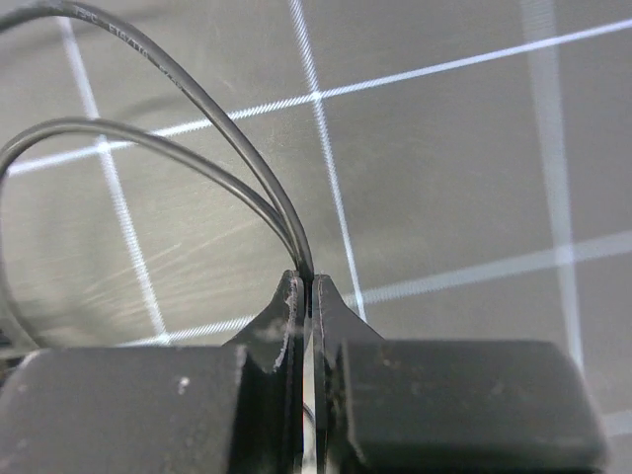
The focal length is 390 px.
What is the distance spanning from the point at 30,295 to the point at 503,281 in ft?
0.843

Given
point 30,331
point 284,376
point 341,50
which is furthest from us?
point 30,331

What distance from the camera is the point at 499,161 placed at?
0.644 feet

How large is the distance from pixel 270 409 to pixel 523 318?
0.198m

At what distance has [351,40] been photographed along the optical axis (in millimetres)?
189

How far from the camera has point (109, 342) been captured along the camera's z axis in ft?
0.702

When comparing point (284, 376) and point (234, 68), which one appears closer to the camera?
point (284, 376)

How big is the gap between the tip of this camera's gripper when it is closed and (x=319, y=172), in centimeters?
7.2

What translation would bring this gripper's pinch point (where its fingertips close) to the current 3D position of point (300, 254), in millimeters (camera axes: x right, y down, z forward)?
(-2, -13, -13)

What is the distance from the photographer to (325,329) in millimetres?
93

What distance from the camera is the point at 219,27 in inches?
7.45

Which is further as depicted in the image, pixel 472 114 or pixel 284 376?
pixel 472 114

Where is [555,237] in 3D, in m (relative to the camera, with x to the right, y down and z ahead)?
(0.125, -0.001, 0.201)

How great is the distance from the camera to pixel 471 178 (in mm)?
198

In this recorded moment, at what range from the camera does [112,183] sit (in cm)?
20.1

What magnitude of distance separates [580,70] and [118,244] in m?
0.252

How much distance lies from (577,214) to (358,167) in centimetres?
11.6

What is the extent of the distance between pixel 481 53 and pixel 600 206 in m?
0.100

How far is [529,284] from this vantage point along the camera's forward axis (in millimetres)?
205

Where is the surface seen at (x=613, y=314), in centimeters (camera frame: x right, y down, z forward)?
(16.0, 4.1, 20.7)

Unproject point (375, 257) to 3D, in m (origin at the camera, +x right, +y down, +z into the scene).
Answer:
(0.031, 0.010, 0.204)

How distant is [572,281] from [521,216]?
0.149 ft

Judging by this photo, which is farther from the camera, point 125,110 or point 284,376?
point 125,110

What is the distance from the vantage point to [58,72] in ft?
0.634

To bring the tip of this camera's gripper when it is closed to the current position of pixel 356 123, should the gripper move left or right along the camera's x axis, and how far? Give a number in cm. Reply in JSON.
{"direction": "right", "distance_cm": 2.3}

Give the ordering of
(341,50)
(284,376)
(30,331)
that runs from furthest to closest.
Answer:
(30,331) → (341,50) → (284,376)

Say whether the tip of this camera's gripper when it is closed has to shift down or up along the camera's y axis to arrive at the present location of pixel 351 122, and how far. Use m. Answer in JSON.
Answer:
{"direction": "up", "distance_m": 0.077}
